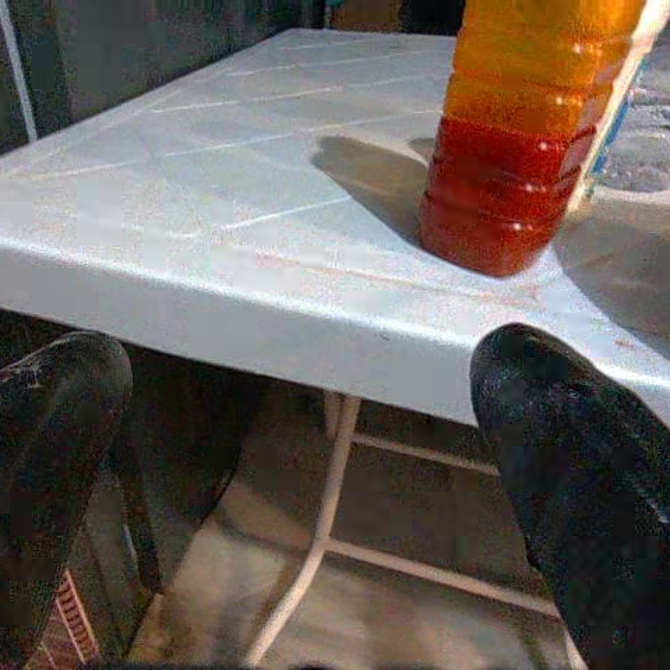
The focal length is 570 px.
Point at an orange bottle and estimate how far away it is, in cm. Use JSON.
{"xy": [536, 62], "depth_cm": 20.3}
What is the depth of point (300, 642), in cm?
79.7
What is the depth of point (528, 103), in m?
0.21
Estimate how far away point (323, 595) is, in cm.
84.5
